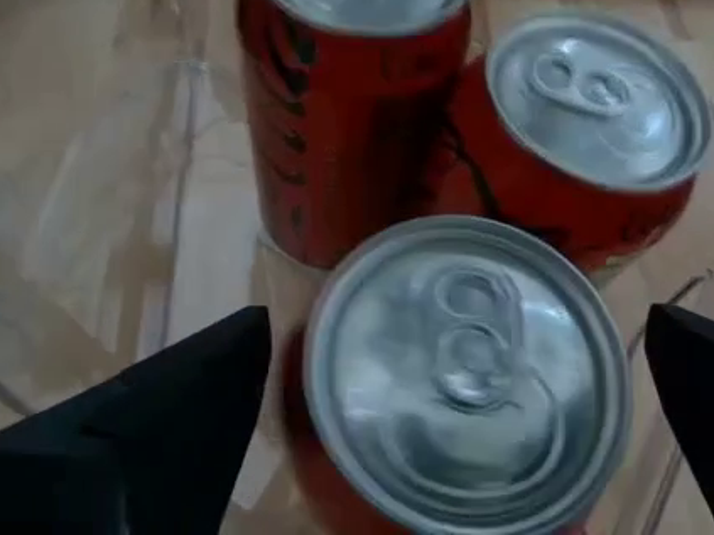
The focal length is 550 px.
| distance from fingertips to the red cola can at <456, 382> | 19 millimetres |
